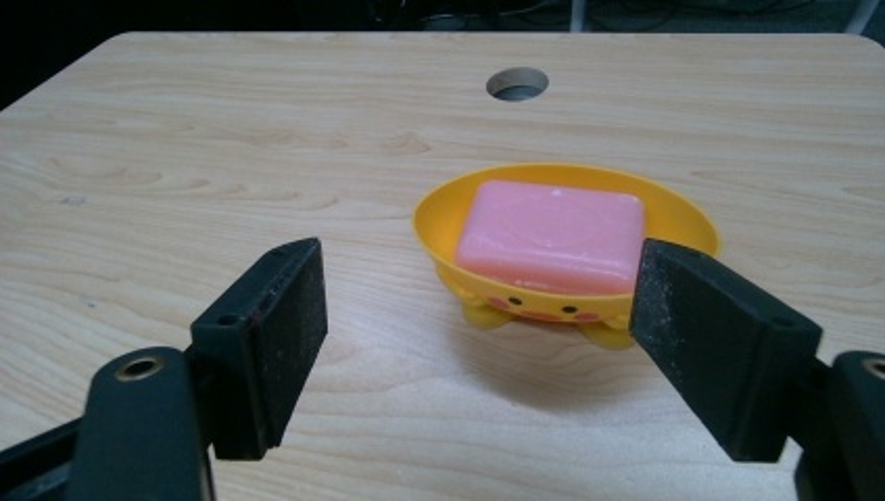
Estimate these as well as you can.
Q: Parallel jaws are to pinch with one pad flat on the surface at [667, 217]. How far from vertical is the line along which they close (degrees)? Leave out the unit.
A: 55
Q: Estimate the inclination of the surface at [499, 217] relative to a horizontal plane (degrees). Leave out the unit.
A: 2
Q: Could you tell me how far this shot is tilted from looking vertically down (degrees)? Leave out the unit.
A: 40
